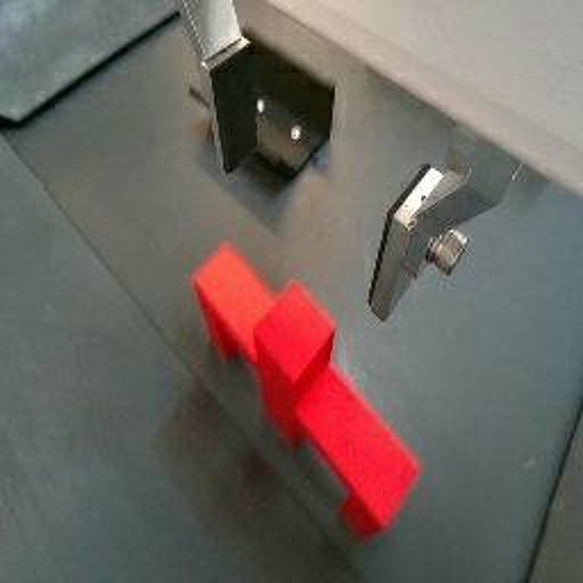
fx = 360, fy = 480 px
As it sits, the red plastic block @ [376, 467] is 6.9 centimeters tall.
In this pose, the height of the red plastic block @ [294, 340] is 10.1 centimeters.
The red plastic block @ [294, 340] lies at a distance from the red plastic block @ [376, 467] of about 6.6 centimeters.
